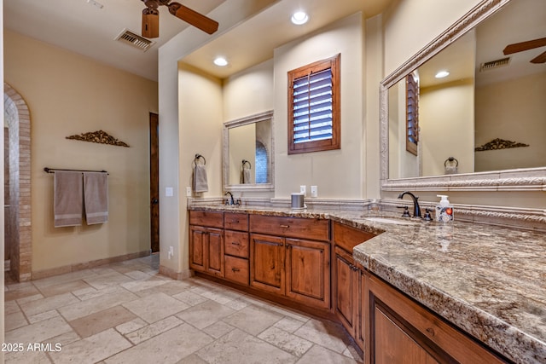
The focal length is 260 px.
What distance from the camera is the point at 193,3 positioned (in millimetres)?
2691

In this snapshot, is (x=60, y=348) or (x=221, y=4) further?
(x=221, y=4)

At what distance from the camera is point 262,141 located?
3283mm

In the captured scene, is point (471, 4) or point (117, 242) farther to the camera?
point (117, 242)

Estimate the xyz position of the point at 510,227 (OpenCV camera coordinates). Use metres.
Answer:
(1.21, 0.23, 1.30)

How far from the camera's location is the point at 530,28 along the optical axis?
1225mm

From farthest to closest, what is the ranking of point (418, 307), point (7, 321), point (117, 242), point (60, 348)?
point (117, 242) → point (7, 321) → point (60, 348) → point (418, 307)

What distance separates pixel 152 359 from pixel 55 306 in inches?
60.3

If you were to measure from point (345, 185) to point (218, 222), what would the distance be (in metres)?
1.46

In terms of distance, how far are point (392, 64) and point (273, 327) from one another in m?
2.49

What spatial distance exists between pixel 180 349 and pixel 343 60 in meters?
2.81

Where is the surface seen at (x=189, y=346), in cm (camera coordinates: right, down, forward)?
(-60, 118, 183)

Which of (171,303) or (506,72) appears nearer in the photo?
(506,72)

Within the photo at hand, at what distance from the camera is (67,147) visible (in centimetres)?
354

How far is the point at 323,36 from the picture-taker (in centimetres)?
263

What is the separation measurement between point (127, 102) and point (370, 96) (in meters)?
3.75

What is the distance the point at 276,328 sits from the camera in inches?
80.7

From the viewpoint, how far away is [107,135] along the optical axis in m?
3.92

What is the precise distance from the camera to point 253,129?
11.1 feet

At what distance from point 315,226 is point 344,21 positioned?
199 cm

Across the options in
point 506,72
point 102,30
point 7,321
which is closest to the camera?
point 506,72

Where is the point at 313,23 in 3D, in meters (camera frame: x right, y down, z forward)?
(0.41, -1.59, 2.55)

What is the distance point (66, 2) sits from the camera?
262 centimetres
